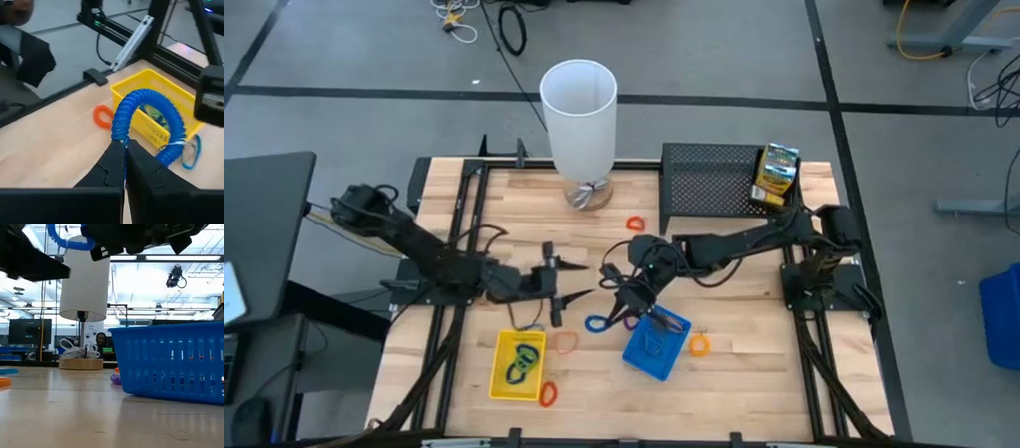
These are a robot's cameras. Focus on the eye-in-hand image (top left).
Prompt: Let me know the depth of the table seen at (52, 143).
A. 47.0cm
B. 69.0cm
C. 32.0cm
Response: C

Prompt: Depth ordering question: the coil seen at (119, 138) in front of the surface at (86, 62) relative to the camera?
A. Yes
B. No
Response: A

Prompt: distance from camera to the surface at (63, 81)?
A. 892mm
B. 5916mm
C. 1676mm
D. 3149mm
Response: C

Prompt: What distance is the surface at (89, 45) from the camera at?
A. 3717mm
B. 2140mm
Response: B

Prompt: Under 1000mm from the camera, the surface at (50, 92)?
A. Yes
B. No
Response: A

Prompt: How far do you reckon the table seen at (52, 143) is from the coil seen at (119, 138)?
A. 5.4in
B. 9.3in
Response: B

